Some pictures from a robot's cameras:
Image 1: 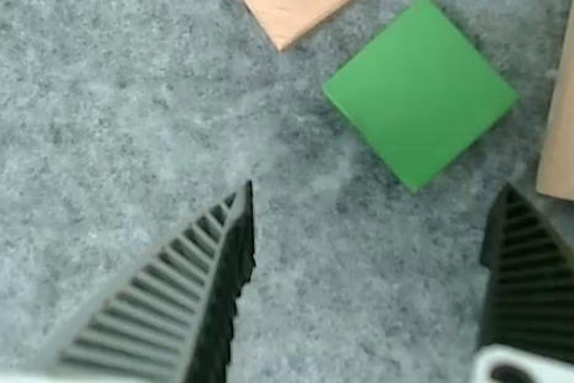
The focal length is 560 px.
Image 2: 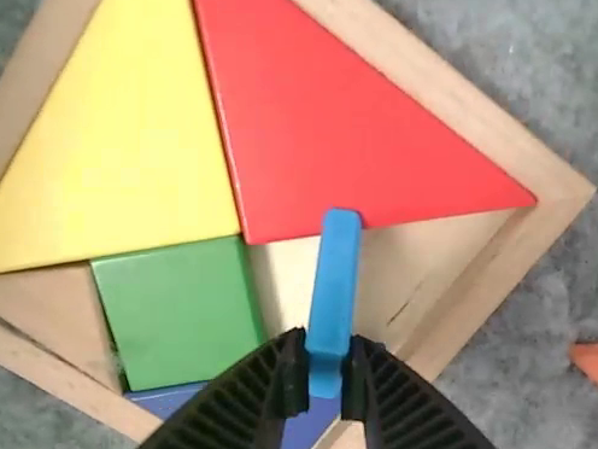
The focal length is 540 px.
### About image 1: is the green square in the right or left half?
right

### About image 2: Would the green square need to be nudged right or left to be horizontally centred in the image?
right

